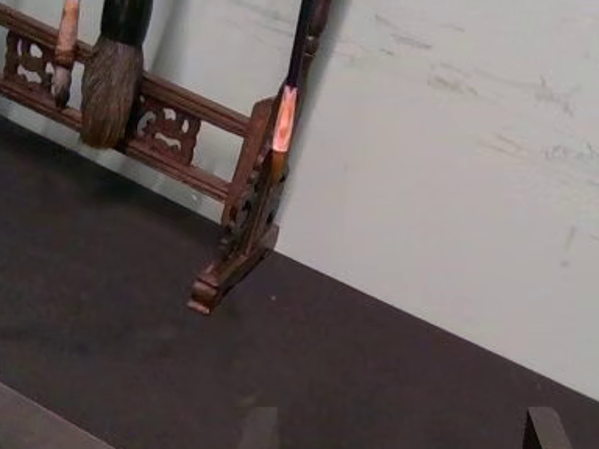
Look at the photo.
- point [339, 137] depth estimate (m): 0.407
- which nearer point [403, 404] vs point [102, 192]: point [403, 404]
- depth to point [464, 133] (m): 0.372
- viewer distance to point [451, 123] (m): 0.374
- point [448, 13] observed depth (m): 0.353
